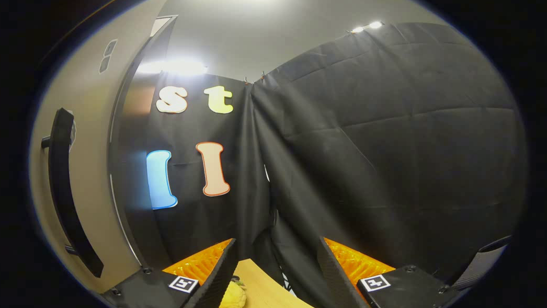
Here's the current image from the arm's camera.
the point at [190, 124] observed depth	801 mm.
3D dist the point at [247, 124] to the point at [274, 277]	1178 mm.
the point at [145, 157] depth estimate	427 mm.
the point at [371, 154] camera depth	522 mm.
the point at [274, 277] range from camera	819 mm.
